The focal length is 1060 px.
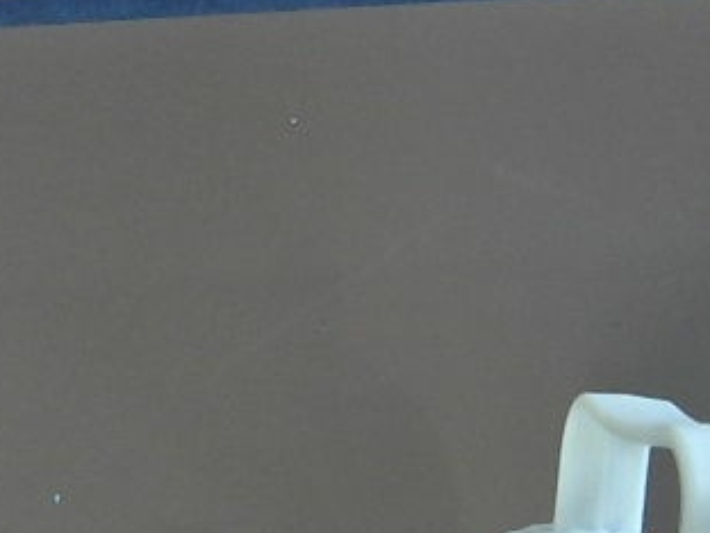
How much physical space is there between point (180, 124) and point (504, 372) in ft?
0.39

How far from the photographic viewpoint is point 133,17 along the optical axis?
312mm

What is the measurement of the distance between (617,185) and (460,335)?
6.3 centimetres

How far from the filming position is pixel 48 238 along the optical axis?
30.8 cm

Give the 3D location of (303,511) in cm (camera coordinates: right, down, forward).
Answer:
(-1.5, 7.1, 30.2)

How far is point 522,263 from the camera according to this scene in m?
0.31

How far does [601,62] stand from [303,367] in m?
0.12

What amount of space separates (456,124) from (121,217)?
0.10 m

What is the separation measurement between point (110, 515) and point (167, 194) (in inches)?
3.70

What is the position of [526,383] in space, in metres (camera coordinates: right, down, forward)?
(0.050, 0.034, 0.304)

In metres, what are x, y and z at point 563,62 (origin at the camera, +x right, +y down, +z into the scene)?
(0.060, -0.059, 0.311)

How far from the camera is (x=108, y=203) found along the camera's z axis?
30.8 cm

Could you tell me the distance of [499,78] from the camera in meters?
0.31

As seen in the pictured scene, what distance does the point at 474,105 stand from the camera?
0.31 meters

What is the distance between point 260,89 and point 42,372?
0.10 meters

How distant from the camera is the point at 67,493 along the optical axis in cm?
30.2

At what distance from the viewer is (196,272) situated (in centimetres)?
30.7

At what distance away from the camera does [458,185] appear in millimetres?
309
